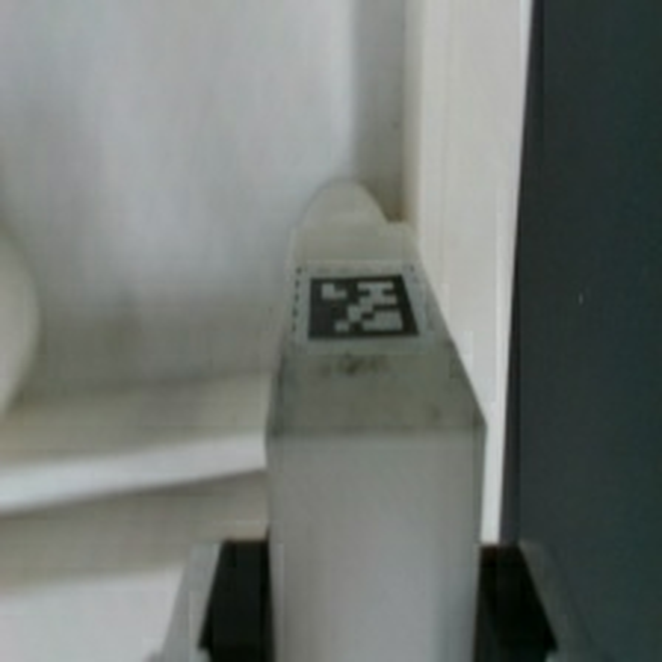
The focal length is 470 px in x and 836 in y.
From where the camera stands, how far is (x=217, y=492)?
0.147 metres

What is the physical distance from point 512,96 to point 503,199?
15 millimetres

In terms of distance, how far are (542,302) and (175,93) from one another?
0.422 feet

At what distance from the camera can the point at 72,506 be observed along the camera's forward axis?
5.75 inches

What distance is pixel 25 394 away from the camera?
156mm

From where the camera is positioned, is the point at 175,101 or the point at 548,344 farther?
the point at 548,344

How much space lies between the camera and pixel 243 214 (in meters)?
0.151

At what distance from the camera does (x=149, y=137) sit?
0.473 feet

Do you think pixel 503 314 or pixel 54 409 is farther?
pixel 54 409

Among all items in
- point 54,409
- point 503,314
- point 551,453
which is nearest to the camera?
point 503,314

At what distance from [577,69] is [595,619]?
0.420ft

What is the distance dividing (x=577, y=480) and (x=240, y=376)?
0.427ft

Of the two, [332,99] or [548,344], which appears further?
[548,344]

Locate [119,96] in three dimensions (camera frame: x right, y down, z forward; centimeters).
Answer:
(-6.5, -3.9, 14.1)

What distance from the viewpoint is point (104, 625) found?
0.143 meters

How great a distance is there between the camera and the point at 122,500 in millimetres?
148

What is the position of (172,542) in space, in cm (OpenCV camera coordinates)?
(-4.9, 3.7, 14.2)

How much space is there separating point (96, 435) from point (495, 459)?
12.5 centimetres

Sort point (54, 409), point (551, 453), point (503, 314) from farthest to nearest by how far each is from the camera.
point (551, 453)
point (54, 409)
point (503, 314)

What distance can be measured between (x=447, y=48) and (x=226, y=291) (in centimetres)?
8.2

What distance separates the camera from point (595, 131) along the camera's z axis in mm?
154

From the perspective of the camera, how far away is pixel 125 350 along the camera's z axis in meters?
0.157

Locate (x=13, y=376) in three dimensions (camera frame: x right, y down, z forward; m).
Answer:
(-0.097, 0.009, 0.141)
